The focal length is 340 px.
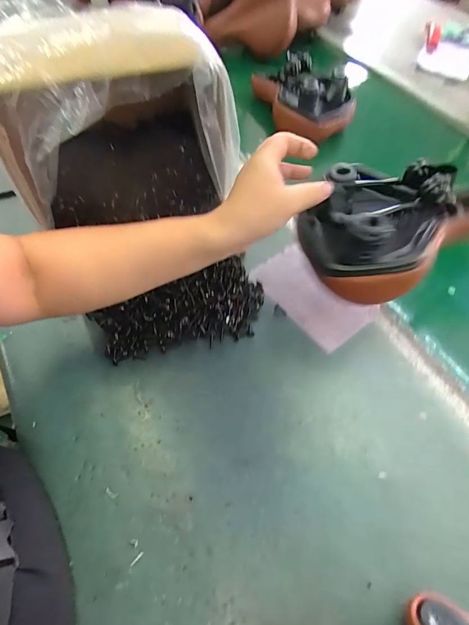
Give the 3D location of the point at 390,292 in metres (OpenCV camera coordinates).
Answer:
(0.174, -0.020, 0.394)

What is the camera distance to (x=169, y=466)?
382mm

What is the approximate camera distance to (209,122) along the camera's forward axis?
1.408ft

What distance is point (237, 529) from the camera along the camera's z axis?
1.136ft

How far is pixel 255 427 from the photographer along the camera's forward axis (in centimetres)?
41.2

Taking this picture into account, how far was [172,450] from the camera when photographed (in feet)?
1.29

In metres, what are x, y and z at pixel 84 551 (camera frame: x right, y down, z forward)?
(-0.156, 0.250, 0.325)

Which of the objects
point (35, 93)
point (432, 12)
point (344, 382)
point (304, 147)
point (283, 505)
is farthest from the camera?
point (432, 12)

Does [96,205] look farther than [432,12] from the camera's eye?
No

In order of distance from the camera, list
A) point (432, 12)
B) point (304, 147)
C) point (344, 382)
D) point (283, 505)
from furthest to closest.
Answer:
point (432, 12)
point (344, 382)
point (304, 147)
point (283, 505)

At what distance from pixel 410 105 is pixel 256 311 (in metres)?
0.77

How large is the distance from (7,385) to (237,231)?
1.191 feet

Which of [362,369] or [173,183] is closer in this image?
[362,369]

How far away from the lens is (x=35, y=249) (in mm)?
342

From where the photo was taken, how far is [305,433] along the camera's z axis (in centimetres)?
41.1

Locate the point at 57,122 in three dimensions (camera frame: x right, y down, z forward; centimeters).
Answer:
(-17.3, -18.2, 33.7)

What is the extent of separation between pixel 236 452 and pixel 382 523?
0.577ft

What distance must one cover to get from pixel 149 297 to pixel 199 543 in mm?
323

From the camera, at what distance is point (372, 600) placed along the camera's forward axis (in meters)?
0.32

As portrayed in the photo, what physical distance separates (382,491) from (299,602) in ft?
0.49

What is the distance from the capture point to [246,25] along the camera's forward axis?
1.06 metres

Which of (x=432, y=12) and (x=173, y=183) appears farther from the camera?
(x=432, y=12)

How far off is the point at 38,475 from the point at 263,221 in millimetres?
373
